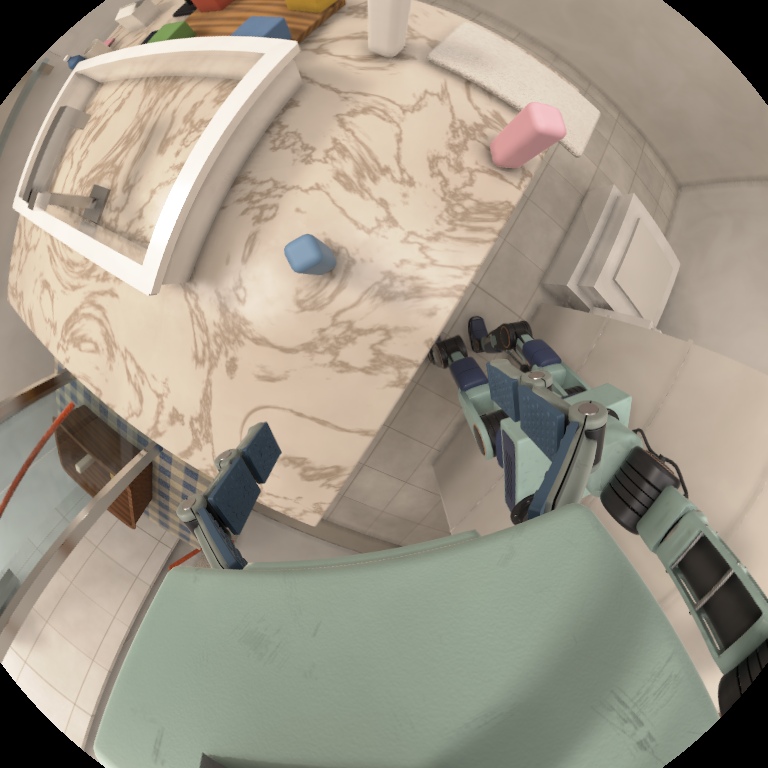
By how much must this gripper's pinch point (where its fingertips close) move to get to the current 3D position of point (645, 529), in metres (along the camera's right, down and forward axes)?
(0.348, 0.175, 0.058)

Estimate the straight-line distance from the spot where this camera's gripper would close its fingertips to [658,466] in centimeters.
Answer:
39.7

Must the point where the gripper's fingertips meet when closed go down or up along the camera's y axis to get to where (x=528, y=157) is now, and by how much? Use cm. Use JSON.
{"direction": "up", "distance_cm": 43.6}

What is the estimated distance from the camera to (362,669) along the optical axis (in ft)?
0.078

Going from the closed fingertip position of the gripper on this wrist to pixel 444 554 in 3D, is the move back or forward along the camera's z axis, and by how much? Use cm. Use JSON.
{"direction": "back", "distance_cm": 12.9}

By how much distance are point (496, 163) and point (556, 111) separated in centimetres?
19.1

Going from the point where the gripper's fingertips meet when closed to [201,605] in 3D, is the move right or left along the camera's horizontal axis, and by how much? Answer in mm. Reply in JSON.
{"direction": "left", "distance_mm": 31}

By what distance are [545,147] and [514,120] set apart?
0.070 metres

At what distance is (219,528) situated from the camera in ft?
0.313

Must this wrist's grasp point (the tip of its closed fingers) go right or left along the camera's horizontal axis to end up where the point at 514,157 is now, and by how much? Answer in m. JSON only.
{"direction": "right", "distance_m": 0.245}

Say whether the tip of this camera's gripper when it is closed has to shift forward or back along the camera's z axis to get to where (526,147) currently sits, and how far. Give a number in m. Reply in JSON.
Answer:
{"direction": "forward", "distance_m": 0.154}

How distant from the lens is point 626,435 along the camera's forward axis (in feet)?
1.091

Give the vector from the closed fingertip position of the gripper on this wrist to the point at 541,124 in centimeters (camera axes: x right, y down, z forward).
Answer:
(23.9, -40.3, 8.3)

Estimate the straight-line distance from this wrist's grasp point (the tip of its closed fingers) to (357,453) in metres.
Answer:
0.512

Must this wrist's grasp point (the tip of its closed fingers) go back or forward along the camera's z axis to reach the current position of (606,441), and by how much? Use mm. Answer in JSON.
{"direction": "forward", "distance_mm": 185}

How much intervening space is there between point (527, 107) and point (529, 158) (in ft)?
0.420

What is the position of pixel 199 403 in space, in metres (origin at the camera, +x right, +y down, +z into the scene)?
(-0.454, 0.048, 0.602)

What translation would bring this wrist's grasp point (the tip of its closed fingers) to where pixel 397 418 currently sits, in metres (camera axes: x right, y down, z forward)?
(0.079, 0.175, 1.408)

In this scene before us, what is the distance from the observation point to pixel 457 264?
1.693ft

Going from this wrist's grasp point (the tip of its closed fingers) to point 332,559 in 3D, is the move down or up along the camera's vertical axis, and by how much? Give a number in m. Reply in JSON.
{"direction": "down", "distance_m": 0.020}
